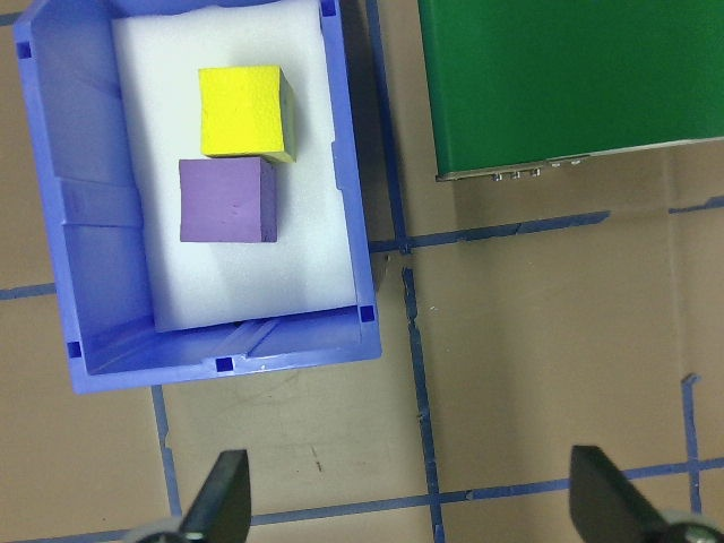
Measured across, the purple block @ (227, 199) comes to 73 mm.
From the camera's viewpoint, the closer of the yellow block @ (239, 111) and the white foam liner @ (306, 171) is the yellow block.
